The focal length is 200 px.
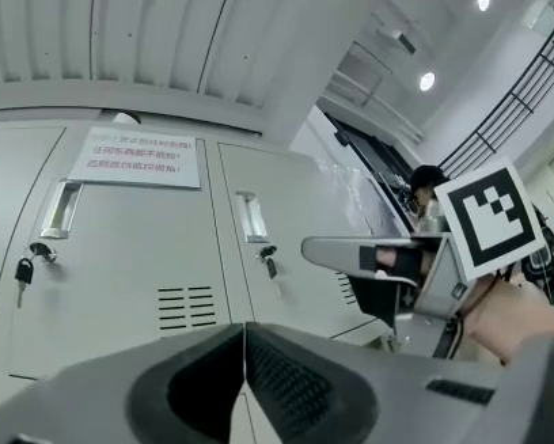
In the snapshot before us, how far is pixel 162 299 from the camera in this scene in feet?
0.679

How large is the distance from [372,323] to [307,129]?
6.837ft

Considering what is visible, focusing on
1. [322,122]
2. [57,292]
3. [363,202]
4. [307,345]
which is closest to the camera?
[307,345]

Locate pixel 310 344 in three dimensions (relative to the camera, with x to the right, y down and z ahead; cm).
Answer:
(1.6, 5.3, 8.3)

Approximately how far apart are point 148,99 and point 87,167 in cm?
116.2

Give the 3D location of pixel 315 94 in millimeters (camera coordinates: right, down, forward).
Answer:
(286, -872, 1294)

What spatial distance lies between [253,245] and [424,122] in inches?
287.41

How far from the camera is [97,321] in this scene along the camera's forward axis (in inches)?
6.12

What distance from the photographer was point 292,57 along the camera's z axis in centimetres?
112.9

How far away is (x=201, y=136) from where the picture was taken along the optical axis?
16.43 inches

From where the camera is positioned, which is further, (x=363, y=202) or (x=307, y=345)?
(x=363, y=202)

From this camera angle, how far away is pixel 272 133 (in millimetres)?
1479

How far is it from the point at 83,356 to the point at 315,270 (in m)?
0.343

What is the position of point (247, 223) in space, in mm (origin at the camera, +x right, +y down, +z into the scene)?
(-48, 2, 338)

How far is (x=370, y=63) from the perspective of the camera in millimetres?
3583

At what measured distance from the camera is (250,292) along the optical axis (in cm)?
26.9

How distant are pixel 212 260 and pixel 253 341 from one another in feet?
0.622

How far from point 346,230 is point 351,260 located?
1.028 ft

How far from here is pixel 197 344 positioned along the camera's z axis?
3.01 inches

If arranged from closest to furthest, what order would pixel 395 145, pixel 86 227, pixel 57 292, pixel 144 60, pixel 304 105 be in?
1. pixel 57 292
2. pixel 86 227
3. pixel 144 60
4. pixel 304 105
5. pixel 395 145

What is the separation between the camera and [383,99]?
4.409 metres

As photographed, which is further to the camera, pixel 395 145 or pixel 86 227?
pixel 395 145

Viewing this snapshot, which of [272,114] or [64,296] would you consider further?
[272,114]
